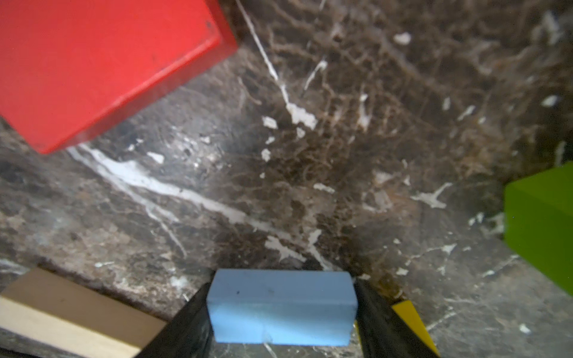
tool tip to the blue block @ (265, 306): 2 cm
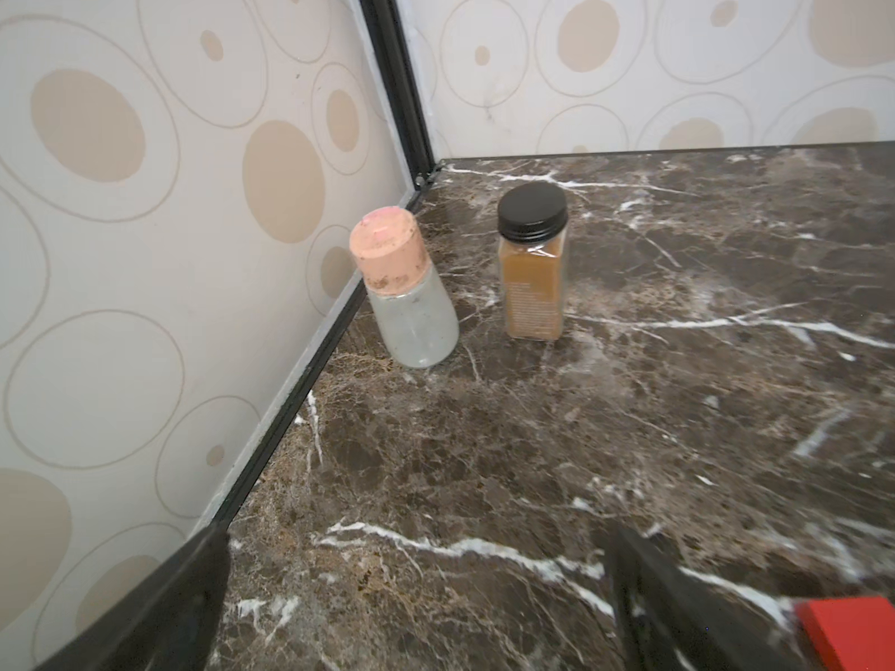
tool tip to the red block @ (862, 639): 20 cm
